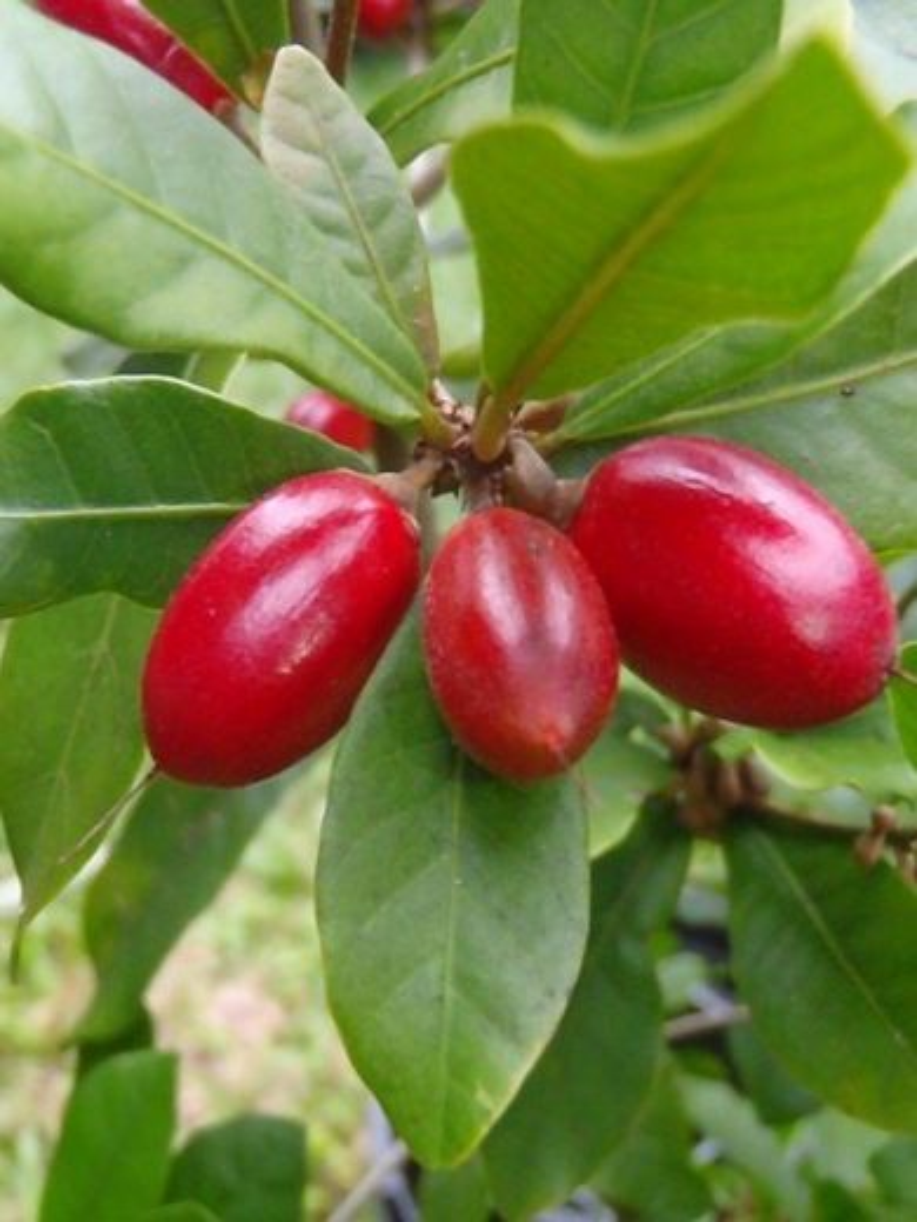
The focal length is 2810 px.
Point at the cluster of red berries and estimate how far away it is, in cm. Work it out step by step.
Pixel: (525, 612)
Opposite edges: (151, 654), (885, 583)
Size in pixels = √((885 − 151)² + (654 − 583)²) = 737 px
True size ≈ 4.9 cm
Depth = focal length × true size / size in pixels = 2810 × 4.9 / 737 = 18.7 cm
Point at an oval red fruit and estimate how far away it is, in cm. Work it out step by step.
Pixel: (737, 583)
Opposite edges: (596, 468), (873, 696)
Size in pixels = √((873 − 596)² + (696 − 468)²) = 359 px
True size ≈ 2.4 cm
Depth = focal length × true size / size in pixels = 2810 × 2.4 / 359 = 18.8 cm
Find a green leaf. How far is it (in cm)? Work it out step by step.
Pixel: (445, 915)
Opposite edges: (412, 619), (464, 1155)
Size in pixels = √((464 − 412)² + (1155 − 619)²) = 539 px
True size ≈ 3.8 cm
Depth = focal length × true size / size in pixels = 2810 × 3.8 / 539 = 19.8 cm
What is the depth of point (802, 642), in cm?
18.3
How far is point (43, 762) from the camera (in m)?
0.238
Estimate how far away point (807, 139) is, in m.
0.152
